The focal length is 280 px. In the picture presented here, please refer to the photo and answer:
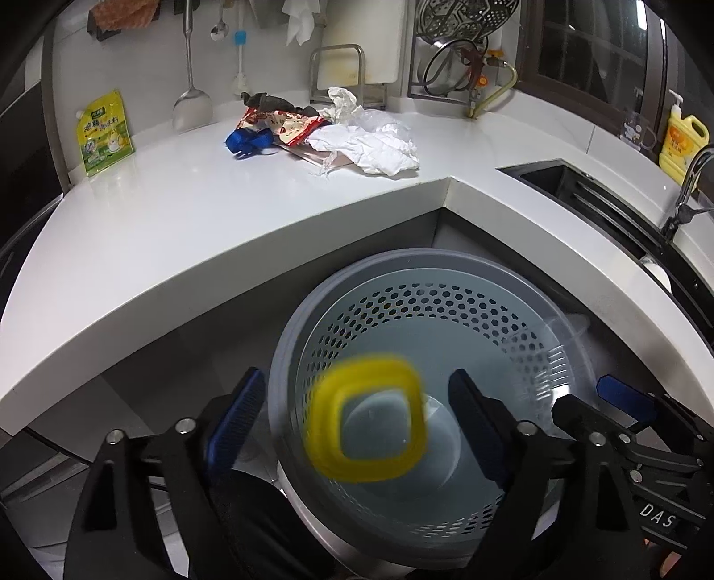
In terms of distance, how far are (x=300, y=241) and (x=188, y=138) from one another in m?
0.456

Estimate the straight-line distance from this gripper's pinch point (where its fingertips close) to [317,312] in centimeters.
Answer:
9.1

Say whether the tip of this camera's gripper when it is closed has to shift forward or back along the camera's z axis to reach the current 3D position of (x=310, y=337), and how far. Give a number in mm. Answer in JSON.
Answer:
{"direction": "forward", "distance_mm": 81}

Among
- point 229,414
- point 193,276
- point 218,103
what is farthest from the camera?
point 218,103

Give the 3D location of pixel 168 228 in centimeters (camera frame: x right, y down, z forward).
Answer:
(-13.9, -5.2, 16.2)

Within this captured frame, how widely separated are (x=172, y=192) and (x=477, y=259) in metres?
0.309

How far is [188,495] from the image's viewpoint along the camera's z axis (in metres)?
0.042

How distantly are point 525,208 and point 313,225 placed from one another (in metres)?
0.194

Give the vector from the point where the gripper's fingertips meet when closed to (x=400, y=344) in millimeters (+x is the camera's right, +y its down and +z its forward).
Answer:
(53, 21, 199)

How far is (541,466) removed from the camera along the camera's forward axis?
0.050m

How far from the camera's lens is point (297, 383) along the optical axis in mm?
189

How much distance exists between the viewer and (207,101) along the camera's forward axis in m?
0.411

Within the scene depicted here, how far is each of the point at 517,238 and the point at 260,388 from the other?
237 millimetres

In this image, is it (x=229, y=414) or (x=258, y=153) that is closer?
(x=229, y=414)

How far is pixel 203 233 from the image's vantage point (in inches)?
6.12

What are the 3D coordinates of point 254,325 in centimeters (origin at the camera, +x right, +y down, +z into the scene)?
(-8.3, 2.1, 21.0)

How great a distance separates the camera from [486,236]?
0.866 ft

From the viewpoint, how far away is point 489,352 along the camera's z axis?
0.299 meters

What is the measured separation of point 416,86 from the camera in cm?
49.1

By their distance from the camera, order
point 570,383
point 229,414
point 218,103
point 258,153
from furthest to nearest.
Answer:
point 218,103, point 258,153, point 570,383, point 229,414

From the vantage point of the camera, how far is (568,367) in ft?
0.632

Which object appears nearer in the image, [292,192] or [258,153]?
[292,192]

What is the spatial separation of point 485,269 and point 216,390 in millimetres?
285

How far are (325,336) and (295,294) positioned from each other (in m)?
0.048

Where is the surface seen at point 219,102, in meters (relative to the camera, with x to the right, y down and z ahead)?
(-0.335, -0.476, 0.476)

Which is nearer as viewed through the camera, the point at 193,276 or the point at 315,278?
the point at 193,276

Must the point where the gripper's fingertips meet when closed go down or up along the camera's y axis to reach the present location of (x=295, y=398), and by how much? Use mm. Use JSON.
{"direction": "down", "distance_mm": 34}
